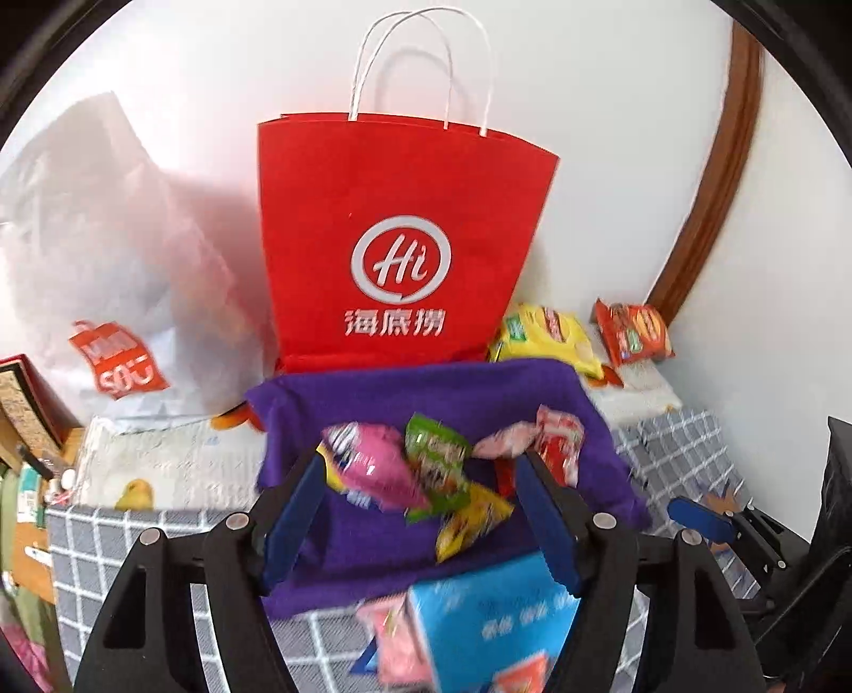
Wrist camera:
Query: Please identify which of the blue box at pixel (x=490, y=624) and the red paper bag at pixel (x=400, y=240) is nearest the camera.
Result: the blue box
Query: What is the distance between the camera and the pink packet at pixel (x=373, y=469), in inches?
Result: 9.0 inches
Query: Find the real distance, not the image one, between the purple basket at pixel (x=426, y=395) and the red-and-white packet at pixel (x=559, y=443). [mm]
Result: 152 millimetres
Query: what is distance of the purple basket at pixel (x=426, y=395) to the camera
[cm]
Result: 35.4 centimetres
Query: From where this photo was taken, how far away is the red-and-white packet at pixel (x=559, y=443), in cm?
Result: 31.2 centimetres
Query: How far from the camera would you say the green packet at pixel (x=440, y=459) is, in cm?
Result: 24.9 centimetres
